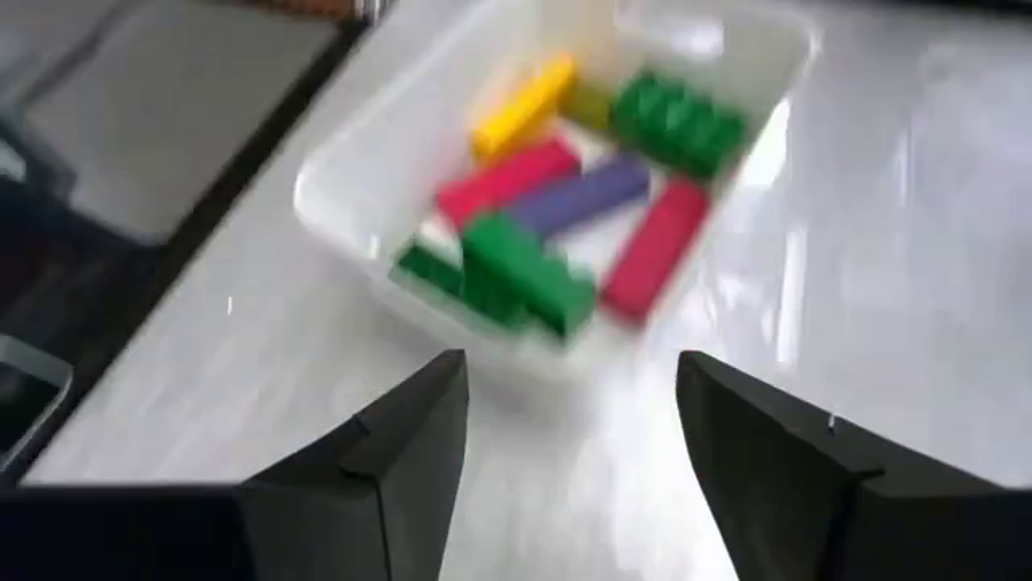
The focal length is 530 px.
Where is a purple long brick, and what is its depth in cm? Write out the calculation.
Location: (578, 199)
Opposite edges: (571, 178), (588, 220)
Size in pixels = sqrt((588 - 571)**2 + (220 - 178)**2) = 45 px
True size ~ 2.3 cm
Depth = focal length * true size / size in pixels = 530 * 2.3 / 45 = 27.1 cm
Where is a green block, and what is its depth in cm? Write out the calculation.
Location: (503, 250)
Opposite edges: (468, 228), (587, 316)
Size in pixels = sqrt((587 - 468)**2 + (316 - 228)**2) = 148 px
True size ~ 6.5 cm
Depth = focal length * true size / size in pixels = 530 * 6.5 / 148 = 23.3 cm
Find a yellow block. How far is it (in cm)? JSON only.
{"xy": [503, 131], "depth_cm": 28.3}
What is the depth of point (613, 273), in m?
0.249
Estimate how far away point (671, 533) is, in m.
0.203
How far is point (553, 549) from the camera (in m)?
0.202
